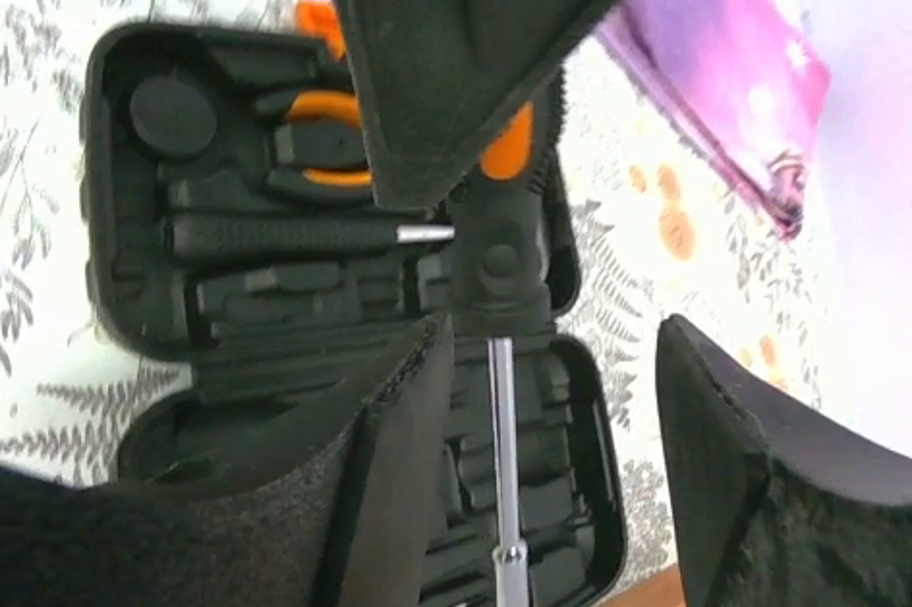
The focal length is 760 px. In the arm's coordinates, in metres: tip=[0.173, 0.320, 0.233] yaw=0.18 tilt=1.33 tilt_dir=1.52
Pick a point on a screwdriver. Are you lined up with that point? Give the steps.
Screwdriver: at (499, 292)
Spot straight below the gripper: (187, 429)
Error right in the image ≈ 0.000 m
Error up in the image ≈ 0.012 m
Image right, in the arm's axes = (cos(yaw), sin(yaw)) = (cos(0.18), sin(0.18)) = (0.984, 0.179)
Image up, in the arm's axes = (-sin(yaw), cos(yaw)) = (-0.179, 0.984)
Move = error right · image right + error up · image up = 0.000 · (0.984, 0.179) + 0.012 · (-0.179, 0.984) = (-0.002, 0.012) m
Target = tip + move = (0.173, 0.320) + (-0.002, 0.012) = (0.171, 0.332) m
Length of the move = √((-0.002)² + 0.012²) = 0.012 m
Lined up (within 0.02 m)? 0.012 < 0.02, so yes
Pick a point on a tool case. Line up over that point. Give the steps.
Tool case: at (271, 321)
Spot straight below the gripper: (187, 429)
Error right in the image ≈ 0.024 m
Error up in the image ≈ 0.047 m
Image right, in the arm's axes = (cos(yaw), sin(yaw)) = (cos(0.18), sin(0.18)) = (0.984, 0.179)
Image up, in the arm's axes = (-sin(yaw), cos(yaw)) = (-0.179, 0.984)
Move = error right · image right + error up · image up = 0.024 · (0.984, 0.179) + 0.047 · (-0.179, 0.984) = (0.015, 0.051) m
Target = tip + move = (0.173, 0.320) + (0.015, 0.051) = (0.188, 0.371) m
Length of the move = √(0.015² + 0.051²) = 0.053 m
Lined up before moving (within 0.02 m)? 0.053 ≥ 0.02, so no
